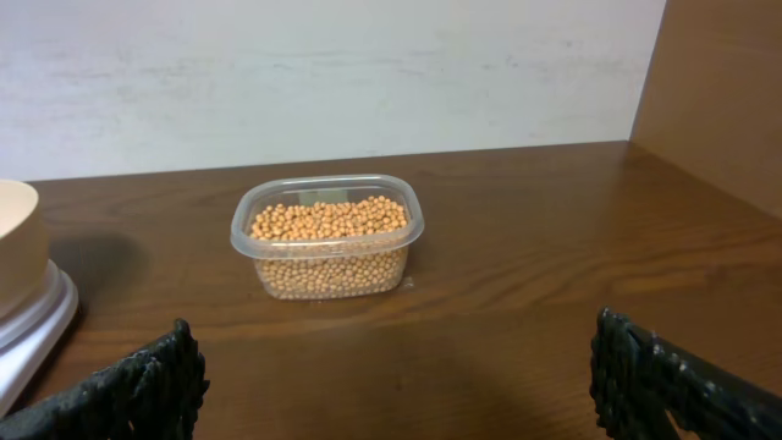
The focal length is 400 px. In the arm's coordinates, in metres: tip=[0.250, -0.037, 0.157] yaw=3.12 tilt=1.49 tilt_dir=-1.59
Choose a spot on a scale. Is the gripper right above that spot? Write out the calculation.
Scale: at (33, 325)
Going straight down, the gripper lands: below the picture
Error right in the picture ~ -0.261 m
Error up in the picture ~ 0.145 m
Picture right, in the arm's axes = (cos(yaw), sin(yaw)) = (cos(3.12), sin(3.12)) = (-1.000, 0.022)
Picture up, in the arm's axes = (-sin(yaw), cos(yaw)) = (-0.022, -1.000)
Move = error right * picture right + error up * picture up = -0.261 * (-1.000, 0.022) + 0.145 * (-0.022, -1.000) = (0.258, -0.151) m
Target = tip + move = (0.250, -0.037) + (0.258, -0.151) = (0.508, -0.188) m
Distance to move = sqrt(0.258**2 + (-0.151)**2) = 0.299 m
Lined up (within 0.02 m)? 0.299 >= 0.02, so no
